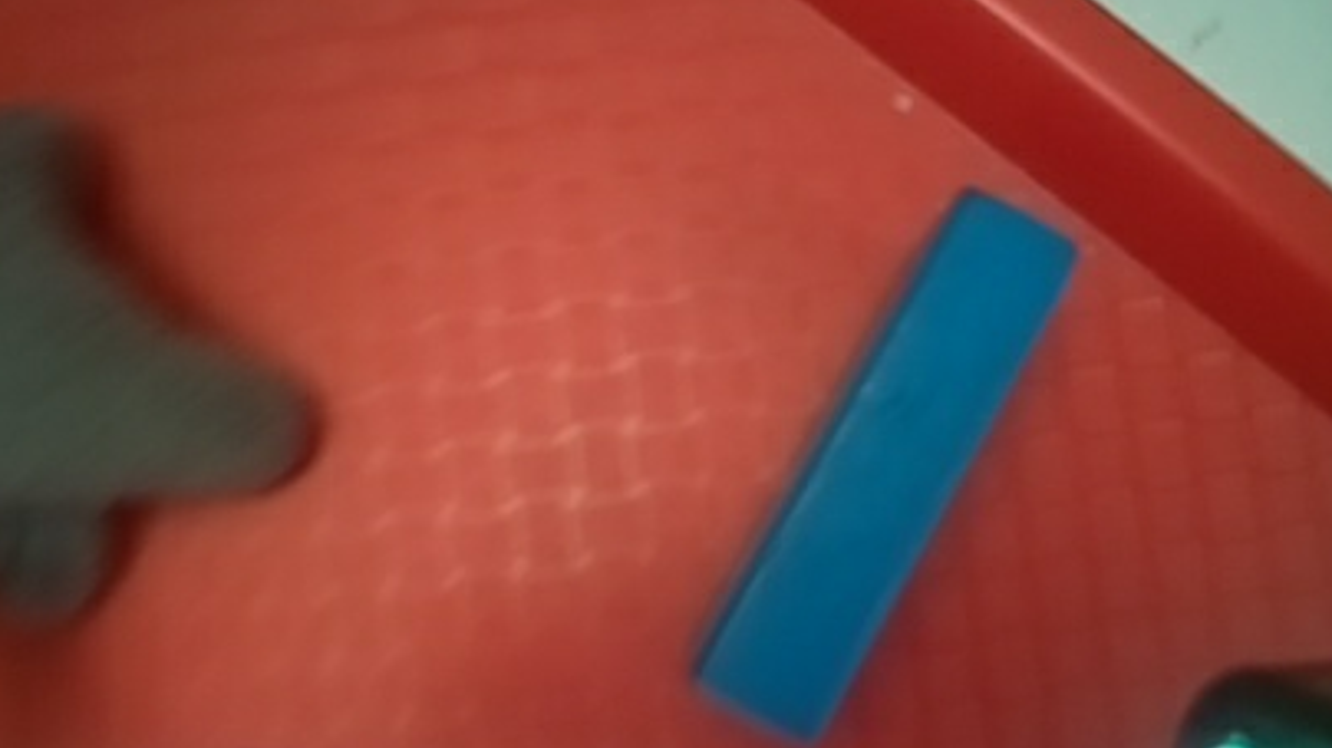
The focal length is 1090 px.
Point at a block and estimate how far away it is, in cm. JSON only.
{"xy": [888, 462], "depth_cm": 13.7}
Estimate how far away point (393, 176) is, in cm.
14.2
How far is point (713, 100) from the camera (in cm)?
14.6
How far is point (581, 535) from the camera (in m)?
0.141
